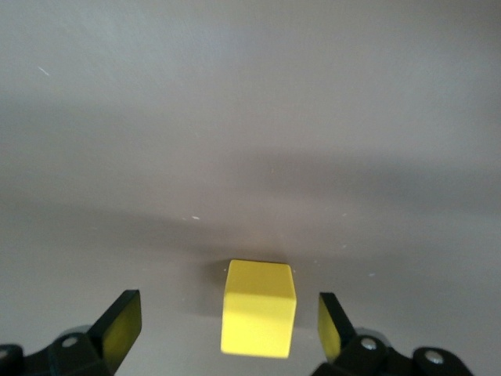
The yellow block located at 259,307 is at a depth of 20.2 cm.
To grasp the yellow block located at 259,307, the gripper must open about 4.8 cm.
